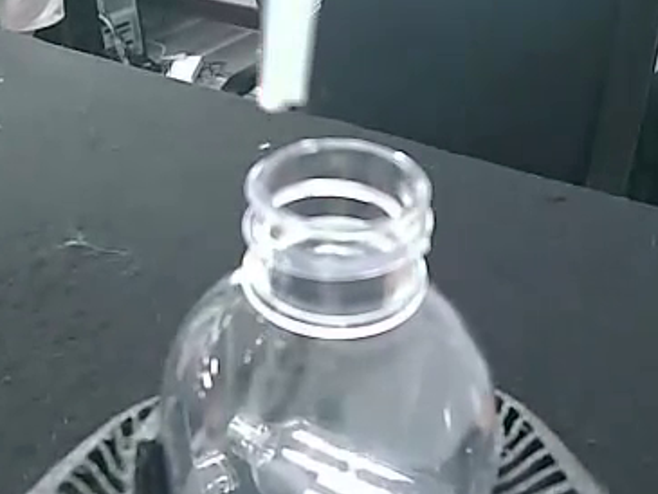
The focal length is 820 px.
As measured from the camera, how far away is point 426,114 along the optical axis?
2.714 ft

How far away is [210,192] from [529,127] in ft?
1.246

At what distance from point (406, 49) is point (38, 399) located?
550 millimetres

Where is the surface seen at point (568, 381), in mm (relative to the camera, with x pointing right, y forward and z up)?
(108, 369, -60)

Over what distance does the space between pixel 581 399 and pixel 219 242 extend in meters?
0.212

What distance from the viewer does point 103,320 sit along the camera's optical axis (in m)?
0.409

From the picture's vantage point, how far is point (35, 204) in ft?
1.647

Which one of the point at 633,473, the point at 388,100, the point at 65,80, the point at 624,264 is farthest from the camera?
the point at 388,100

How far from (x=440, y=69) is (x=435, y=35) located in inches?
1.33

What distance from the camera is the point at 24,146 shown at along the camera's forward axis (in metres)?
0.562

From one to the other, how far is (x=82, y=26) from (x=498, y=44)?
140.2cm

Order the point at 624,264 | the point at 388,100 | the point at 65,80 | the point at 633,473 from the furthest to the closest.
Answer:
the point at 388,100 → the point at 65,80 → the point at 624,264 → the point at 633,473

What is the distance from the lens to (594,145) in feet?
2.438

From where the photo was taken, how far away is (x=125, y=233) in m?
0.473

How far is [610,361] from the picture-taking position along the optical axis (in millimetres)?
378

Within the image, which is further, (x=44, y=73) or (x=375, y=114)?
(x=375, y=114)

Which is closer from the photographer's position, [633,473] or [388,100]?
[633,473]

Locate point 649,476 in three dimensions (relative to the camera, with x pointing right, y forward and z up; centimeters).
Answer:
(12.6, 32.3, -9.0)

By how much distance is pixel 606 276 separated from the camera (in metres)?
0.430

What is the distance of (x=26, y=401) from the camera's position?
36.4 centimetres

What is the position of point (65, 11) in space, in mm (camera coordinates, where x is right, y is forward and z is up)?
(-598, 1867, 534)

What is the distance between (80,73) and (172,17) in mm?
2007
